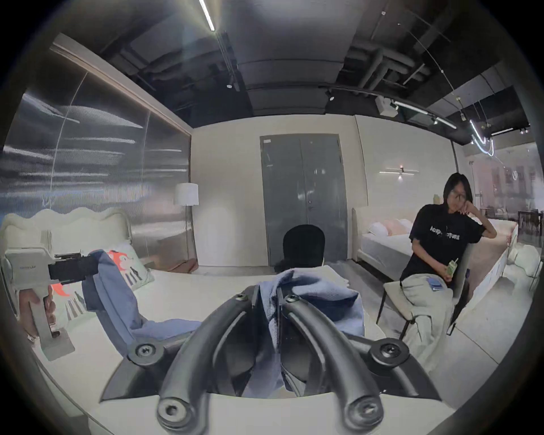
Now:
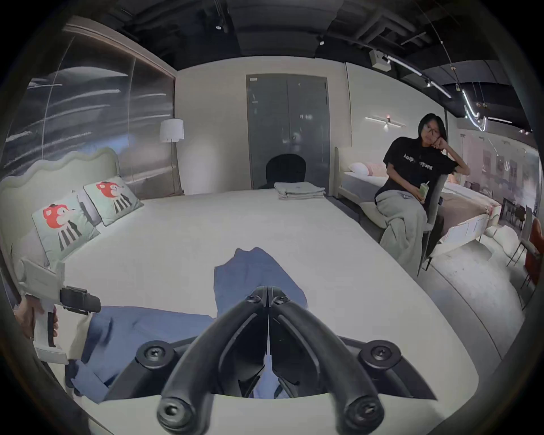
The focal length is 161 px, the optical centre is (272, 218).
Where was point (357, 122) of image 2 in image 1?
[372, 178]
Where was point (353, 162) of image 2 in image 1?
[371, 223]
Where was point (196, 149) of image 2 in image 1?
[211, 211]
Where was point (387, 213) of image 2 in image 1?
[414, 302]
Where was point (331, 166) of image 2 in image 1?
[349, 228]
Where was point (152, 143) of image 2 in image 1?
[166, 204]
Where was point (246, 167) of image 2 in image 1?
[262, 233]
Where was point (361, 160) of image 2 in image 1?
[379, 220]
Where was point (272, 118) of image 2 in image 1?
[288, 182]
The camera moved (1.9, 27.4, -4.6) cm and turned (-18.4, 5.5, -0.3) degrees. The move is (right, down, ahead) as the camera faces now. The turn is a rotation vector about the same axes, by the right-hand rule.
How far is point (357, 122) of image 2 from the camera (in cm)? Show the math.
Same point in image 1: (372, 178)
Lens distortion: too large to triangulate
Depth by eye ≈ 243.2 cm
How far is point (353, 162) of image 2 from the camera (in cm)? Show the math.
Same point in image 1: (371, 223)
Lens distortion: too large to triangulate
Depth by eye ≈ 250.3 cm
